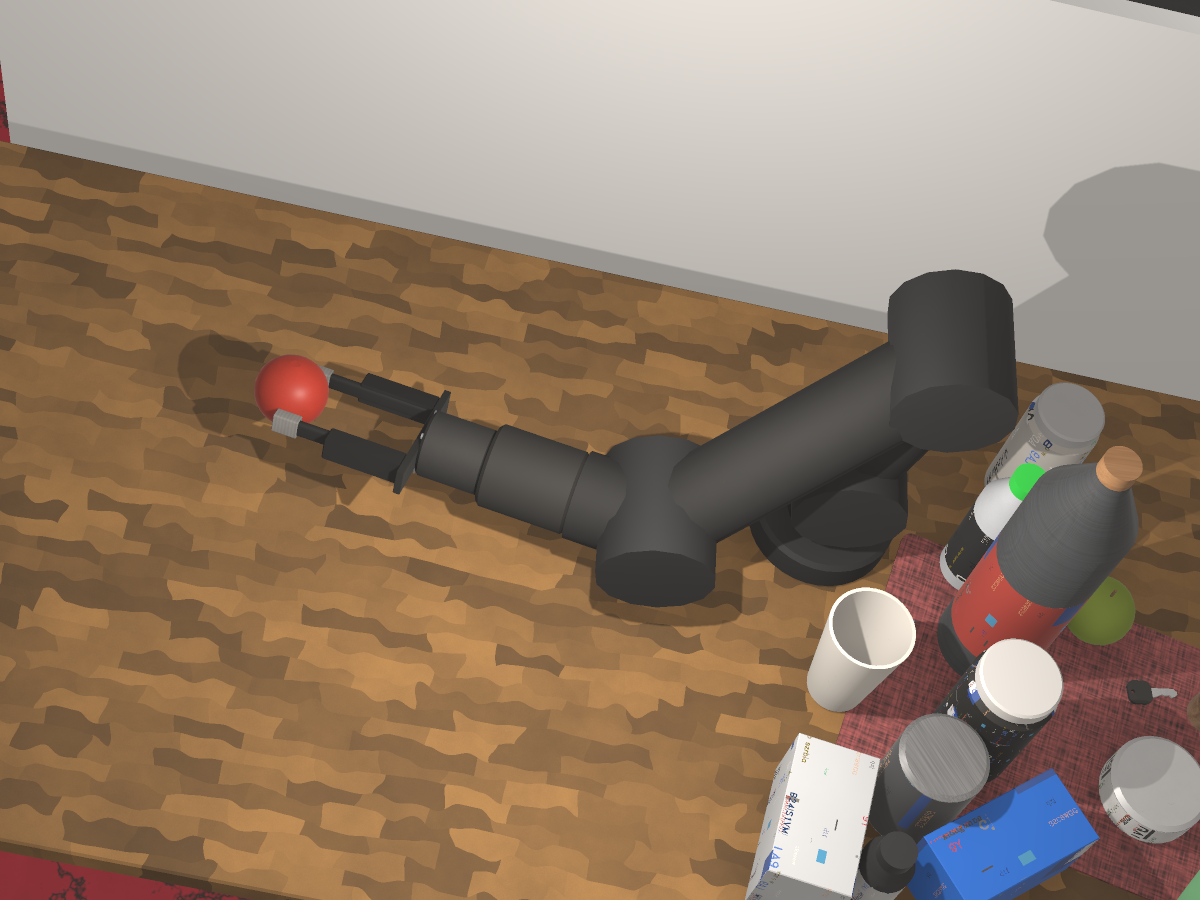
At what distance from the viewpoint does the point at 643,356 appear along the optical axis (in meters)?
1.864

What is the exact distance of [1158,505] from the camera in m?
1.876

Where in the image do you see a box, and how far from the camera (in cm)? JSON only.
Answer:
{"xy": [814, 823], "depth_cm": 157.3}

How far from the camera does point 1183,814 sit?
1.678m

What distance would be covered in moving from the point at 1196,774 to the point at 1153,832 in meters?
0.066

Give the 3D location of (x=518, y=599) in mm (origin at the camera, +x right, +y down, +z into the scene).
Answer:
(-69, 126, 1717)

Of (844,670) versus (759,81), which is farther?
(759,81)

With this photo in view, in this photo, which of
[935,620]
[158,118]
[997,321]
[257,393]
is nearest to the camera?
[997,321]

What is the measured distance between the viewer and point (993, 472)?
1827 mm

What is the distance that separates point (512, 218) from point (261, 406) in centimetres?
44.2

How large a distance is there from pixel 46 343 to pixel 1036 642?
0.881 m

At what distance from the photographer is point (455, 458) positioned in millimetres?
1638

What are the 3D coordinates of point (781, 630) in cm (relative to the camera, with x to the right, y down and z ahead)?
(15.6, 15.5, 174.4)

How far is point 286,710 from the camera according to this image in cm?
163.2

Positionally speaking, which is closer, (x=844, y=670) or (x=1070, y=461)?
(x=844, y=670)

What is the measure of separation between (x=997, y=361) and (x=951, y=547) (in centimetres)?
28.7

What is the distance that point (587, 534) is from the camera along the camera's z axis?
163.2cm

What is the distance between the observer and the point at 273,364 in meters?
1.657
